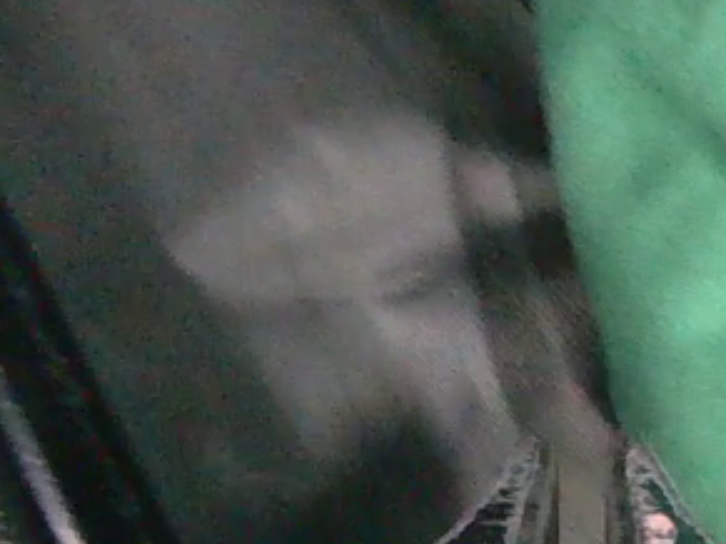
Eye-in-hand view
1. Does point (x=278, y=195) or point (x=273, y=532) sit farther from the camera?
Point (x=278, y=195).
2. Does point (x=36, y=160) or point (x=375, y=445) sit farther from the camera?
Point (x=375, y=445).
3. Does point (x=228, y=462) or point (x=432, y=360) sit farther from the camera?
Point (x=432, y=360).
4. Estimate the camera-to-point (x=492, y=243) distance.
18.9 cm.
